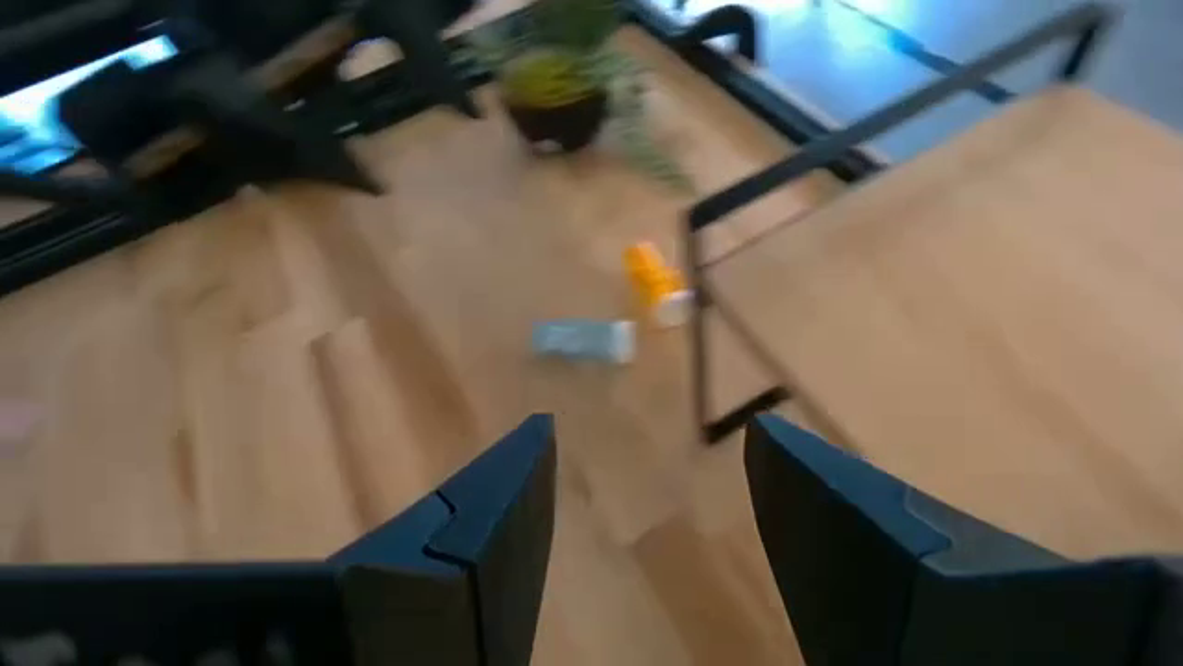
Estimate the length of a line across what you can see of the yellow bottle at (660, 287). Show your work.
True span ≈ 6.3 cm
Endpoints: (639, 244), (679, 324)
Span in the image = √((679 − 639)² + (324 − 244)²) = 89 px
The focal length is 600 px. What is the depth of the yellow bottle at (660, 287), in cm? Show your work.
Distance = focal length × true span ÷ span in the image = 600 × 6.3 ÷ 89 = 42.5 cm
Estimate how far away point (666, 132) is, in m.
0.517
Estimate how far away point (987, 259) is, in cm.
22.0
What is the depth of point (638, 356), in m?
0.393
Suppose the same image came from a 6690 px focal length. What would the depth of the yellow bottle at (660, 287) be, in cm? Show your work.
Distance = focal length × true span ÷ span in the image = 6690 × 6.3 ÷ 89 = 473.6 cm
